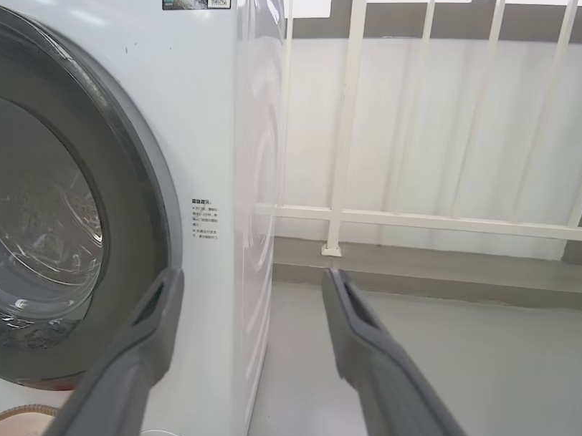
The estimated depth of the white railing at 350,107 from the camera is 1127 millimetres.
From the lens, the raised grey ledge at 465,279 is about 1249 millimetres away.
The actual distance between the white railing at 350,107 and the raised grey ledge at 465,279 is close to 683 millimetres.
From the lens, the spot at 421,326 is about 1082 millimetres away.
The direct distance between the spot at 471,193 and the spot at 22,6 works out to 1335 millimetres.
The spot at 221,131 sits 348 millimetres from the camera.
Comparing how far the spot at 22,6 and the spot at 519,153 are from the camera, the farther is the spot at 519,153.
Along the optical axis, the spot at 471,193 is offset behind the spot at 214,356 by 874 millimetres.
